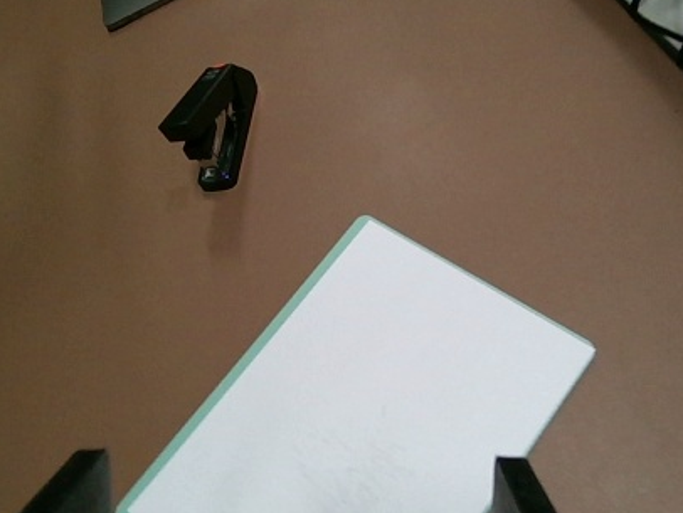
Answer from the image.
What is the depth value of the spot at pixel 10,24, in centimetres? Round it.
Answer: 94cm
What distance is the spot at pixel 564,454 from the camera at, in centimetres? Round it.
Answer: 42cm
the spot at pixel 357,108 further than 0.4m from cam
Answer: Yep
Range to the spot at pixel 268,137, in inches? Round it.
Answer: 26in
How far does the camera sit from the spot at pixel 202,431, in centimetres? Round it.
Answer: 51cm
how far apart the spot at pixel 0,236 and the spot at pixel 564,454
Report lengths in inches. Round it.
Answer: 24in
